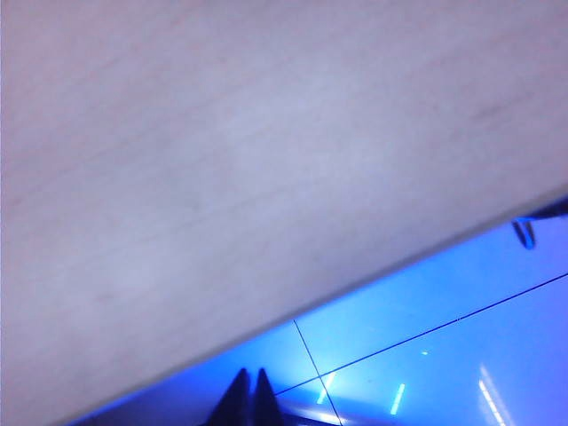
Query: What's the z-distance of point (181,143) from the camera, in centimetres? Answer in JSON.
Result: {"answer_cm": 8.2}
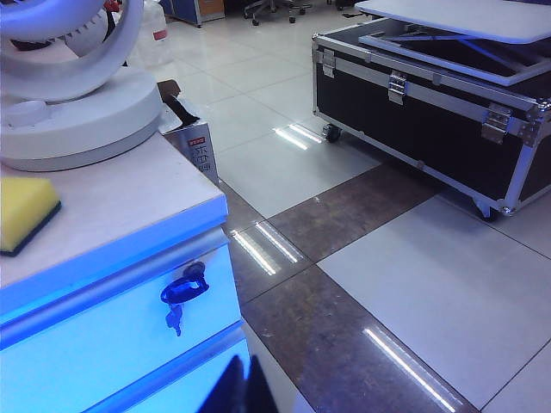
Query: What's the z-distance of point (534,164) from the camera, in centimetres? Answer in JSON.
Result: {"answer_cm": 123.8}
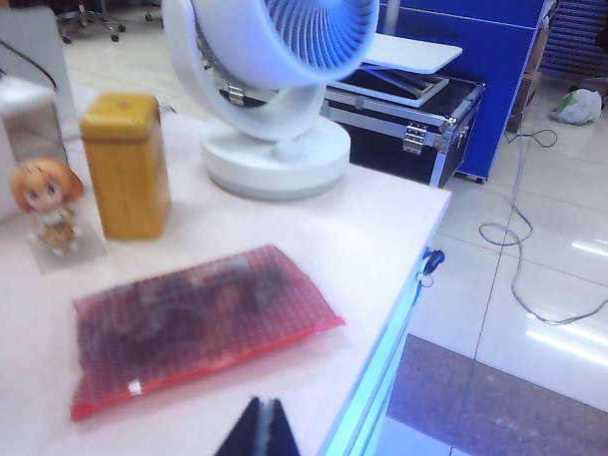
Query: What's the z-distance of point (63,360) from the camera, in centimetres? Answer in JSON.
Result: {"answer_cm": 35.7}
